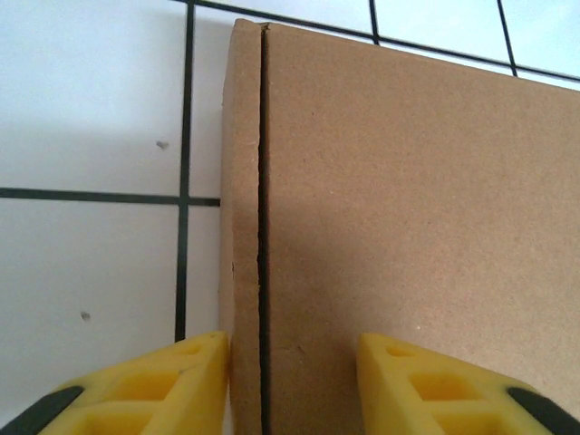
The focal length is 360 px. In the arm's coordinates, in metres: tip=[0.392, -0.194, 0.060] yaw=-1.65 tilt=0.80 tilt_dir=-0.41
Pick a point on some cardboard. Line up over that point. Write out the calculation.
Cardboard: pixel (423, 176)
Spot straight below the gripper: (293, 350)
Error right in the picture ≈ 0.043 m
Error up in the picture ≈ 0.053 m
Picture right, in the arm's axes = (cos(yaw), sin(yaw)) = (cos(-1.65), sin(-1.65)) = (-0.079, -0.997)
Picture up, in the arm's axes = (-sin(yaw), cos(yaw)) = (0.997, -0.079)
Move = error right * picture right + error up * picture up = 0.043 * (-0.079, -0.997) + 0.053 * (0.997, -0.079) = (0.049, -0.047) m
New position = tip + move = (0.392, -0.194) + (0.049, -0.047) = (0.441, -0.241) m
Length of the move = sqrt(0.049^2 + (-0.047)^2) = 0.068 m
Lined up before moving (within 0.02 m)? 0.068 >= 0.02, so no
